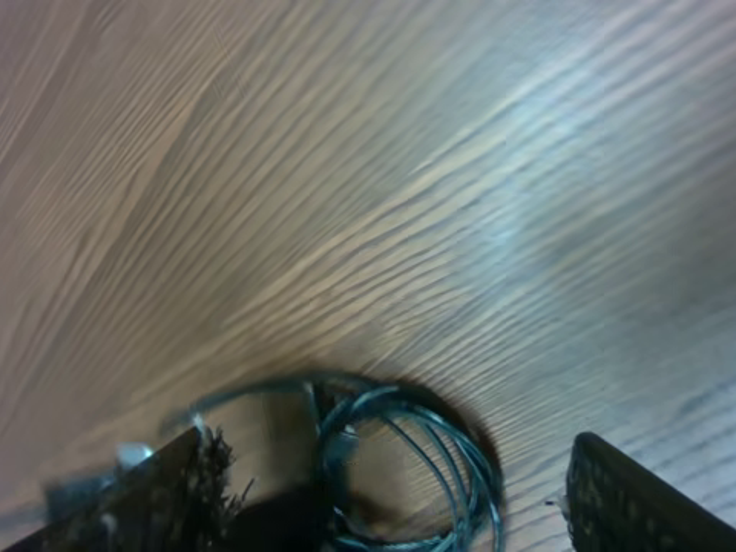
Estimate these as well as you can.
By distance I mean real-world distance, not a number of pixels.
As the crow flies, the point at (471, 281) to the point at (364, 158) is eighty-eight millimetres.
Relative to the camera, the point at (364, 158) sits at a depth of two hundred seventy-one millimetres.
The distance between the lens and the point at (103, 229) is three hundred seventy-seven millimetres.
